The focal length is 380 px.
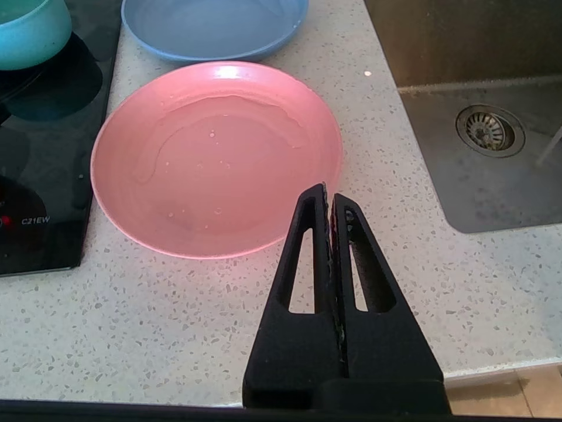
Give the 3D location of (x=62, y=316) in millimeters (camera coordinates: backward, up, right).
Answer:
(-266, -73, -152)

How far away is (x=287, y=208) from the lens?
0.29m

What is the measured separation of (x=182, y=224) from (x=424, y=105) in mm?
544

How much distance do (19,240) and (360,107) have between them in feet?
1.01

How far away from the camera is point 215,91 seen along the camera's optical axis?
372mm

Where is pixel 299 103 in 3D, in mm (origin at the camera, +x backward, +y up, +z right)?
(-346, 98, 17)

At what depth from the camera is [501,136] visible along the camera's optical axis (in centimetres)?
63.9

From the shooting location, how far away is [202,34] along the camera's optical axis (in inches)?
16.79

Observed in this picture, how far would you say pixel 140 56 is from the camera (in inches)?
16.05

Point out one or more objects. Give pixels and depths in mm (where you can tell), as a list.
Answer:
- wet salmon-pink plate (217,158): 334 mm
- black glass hob (60,176)

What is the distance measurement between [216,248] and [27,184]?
181mm

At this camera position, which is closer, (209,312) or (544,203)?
(209,312)

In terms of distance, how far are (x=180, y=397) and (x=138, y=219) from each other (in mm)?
128

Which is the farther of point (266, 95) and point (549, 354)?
point (266, 95)

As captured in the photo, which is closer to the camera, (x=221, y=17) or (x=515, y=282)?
(x=515, y=282)

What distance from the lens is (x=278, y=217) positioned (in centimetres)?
29.2

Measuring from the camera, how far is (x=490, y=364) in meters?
0.24

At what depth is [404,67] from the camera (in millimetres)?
673
